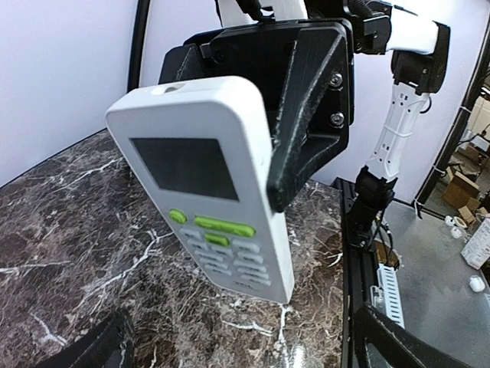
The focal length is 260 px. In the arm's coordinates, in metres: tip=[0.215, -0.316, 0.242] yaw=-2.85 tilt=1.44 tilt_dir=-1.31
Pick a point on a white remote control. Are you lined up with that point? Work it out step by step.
White remote control: pixel (193, 138)
Going straight down, the gripper lands: below the image
Error right in the image: about -0.029 m
Error up in the image: about 0.019 m
Image right, in the arm's axes = (cos(yaw), sin(yaw)) = (cos(-2.85), sin(-2.85)) = (-0.958, -0.287)
Image up, in the arm's axes = (-sin(yaw), cos(yaw)) = (0.287, -0.958)
Move = error right * image right + error up * image up = -0.029 * (-0.958, -0.287) + 0.019 * (0.287, -0.958) = (0.033, -0.010) m
New position = tip + move = (0.215, -0.316) + (0.033, -0.010) = (0.248, -0.326) m
Distance to move = sqrt(0.033^2 + (-0.010)^2) = 0.034 m
Lined up (within 0.02 m)? 0.034 >= 0.02, so no
